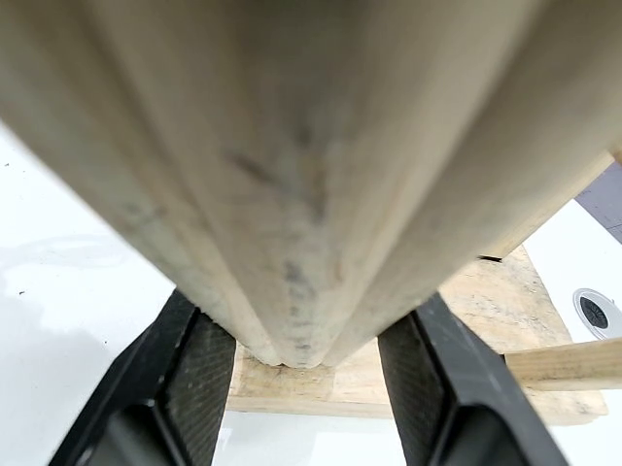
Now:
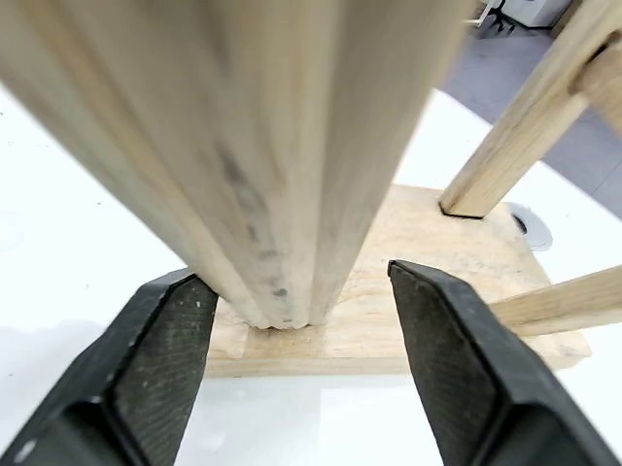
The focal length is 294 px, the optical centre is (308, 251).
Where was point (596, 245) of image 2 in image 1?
out of view
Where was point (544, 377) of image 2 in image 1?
on the gripper
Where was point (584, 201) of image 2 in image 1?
out of view
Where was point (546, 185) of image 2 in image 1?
out of view
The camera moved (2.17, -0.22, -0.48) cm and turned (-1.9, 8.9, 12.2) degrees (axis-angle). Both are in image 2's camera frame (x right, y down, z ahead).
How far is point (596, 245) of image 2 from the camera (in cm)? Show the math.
Match in image 1: out of view, so can't triangulate
Depth by eye ≈ 28.9 cm
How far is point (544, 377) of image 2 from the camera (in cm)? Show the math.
Match in image 1: it moves with the camera, so can't triangulate
Depth by eye ≈ 5.2 cm
